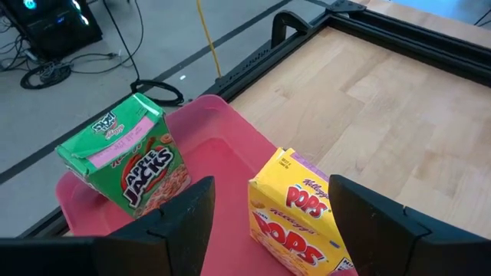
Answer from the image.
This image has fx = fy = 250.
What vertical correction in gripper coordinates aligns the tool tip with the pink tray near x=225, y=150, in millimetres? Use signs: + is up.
-66
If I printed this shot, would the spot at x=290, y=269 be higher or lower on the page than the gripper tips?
lower
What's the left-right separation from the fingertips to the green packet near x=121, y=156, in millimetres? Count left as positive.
+108
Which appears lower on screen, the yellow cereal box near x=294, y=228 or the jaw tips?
the yellow cereal box near x=294, y=228
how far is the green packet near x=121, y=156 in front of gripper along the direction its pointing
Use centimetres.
7.8
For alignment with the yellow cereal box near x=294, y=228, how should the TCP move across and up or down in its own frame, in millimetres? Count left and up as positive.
[-22, -60]
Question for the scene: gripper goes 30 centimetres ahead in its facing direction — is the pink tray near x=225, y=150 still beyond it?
no
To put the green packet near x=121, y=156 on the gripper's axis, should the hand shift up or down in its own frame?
down
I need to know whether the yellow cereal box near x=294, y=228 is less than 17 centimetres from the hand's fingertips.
yes
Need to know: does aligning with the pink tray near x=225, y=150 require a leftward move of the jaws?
yes
